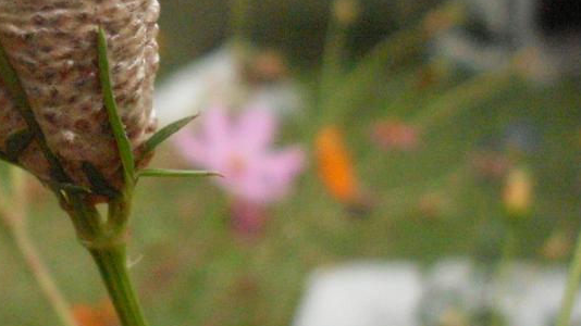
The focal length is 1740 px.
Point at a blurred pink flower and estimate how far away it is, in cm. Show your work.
Location: (244, 153)
Edges: (192, 125), (293, 183)
Size in pixels = sqrt((293 - 192)^2 + (183 - 125)^2) = 116 px
True size: about 5.2 cm
Depth = focal length * true size / size in pixels = 1740 * 5.2 / 116 = 78.0 cm
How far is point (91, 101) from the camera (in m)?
0.236
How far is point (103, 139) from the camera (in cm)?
23.9
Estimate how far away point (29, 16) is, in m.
0.233
